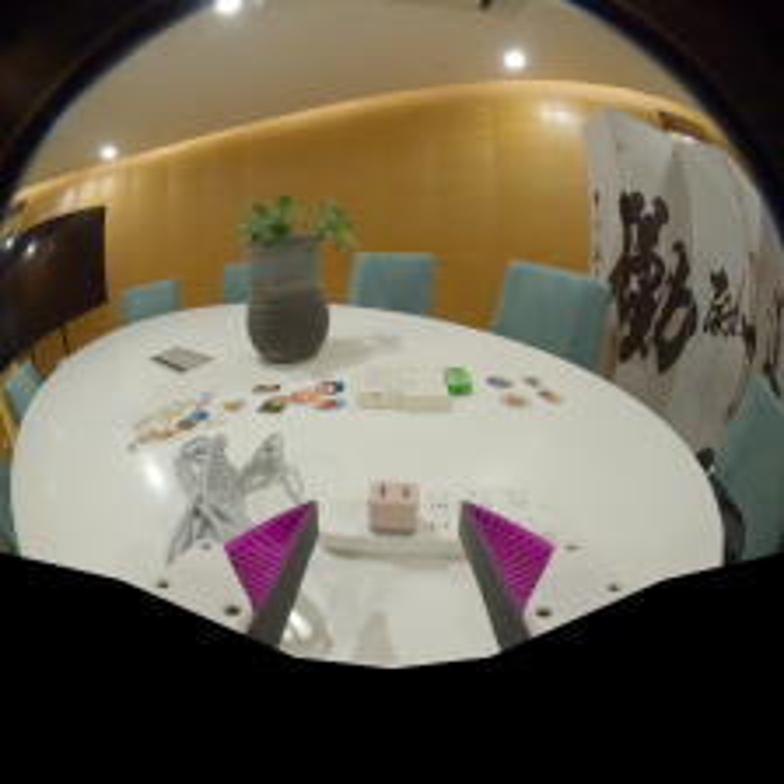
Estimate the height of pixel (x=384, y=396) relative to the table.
Measured up from the table, pixel (x=384, y=396) is at 0.02 m.
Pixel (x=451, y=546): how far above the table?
Pixel (x=451, y=546) is 0.02 m above the table.
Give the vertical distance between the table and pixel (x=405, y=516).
Pixel (x=405, y=516) is 0.06 m above the table.
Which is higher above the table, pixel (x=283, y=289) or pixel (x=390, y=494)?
Of pixel (x=283, y=289) and pixel (x=390, y=494), pixel (x=283, y=289) is higher.
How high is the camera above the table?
The lens's height over the table is 0.25 m.
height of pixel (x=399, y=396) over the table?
Relative to the table, the height of pixel (x=399, y=396) is 0.02 m.
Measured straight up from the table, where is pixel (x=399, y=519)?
Pixel (x=399, y=519) is 0.05 m above the table.
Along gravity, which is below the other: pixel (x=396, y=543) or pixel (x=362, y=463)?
Of pixel (x=396, y=543) and pixel (x=362, y=463), pixel (x=362, y=463) is lower.
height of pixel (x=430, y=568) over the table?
Pixel (x=430, y=568) is 0.00 m above the table.
